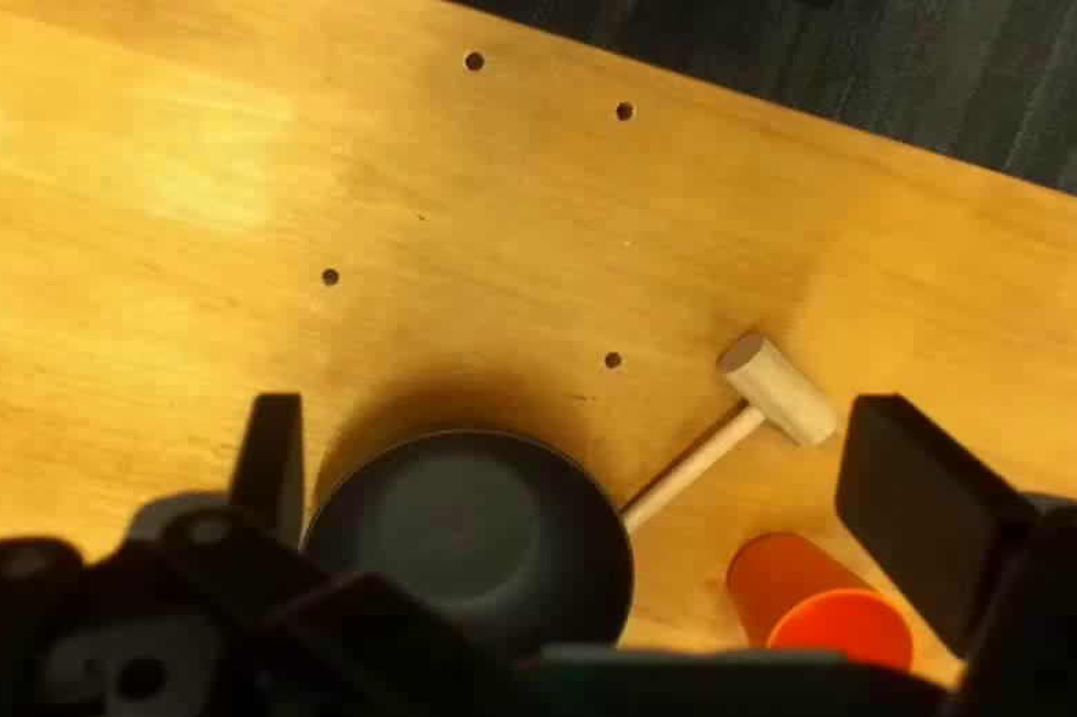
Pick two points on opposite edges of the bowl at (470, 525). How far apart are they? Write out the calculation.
Real size ~ 15.7 cm
Edges: (358, 470), (629, 602)
Apparent size = sqrt((629 - 358)**2 + (602 - 470)**2) = 301 px
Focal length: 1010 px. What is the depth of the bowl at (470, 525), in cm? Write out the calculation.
Depth = focal length * real size / apparent size = 1010 * 15.7 / 301 = 52.7 cm
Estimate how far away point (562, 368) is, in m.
0.544
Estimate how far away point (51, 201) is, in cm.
52.3
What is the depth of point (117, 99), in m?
0.510
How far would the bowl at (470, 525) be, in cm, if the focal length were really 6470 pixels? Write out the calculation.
Depth = focal length * real size / apparent size = 6470 * 15.7 / 301 = 337.5 cm
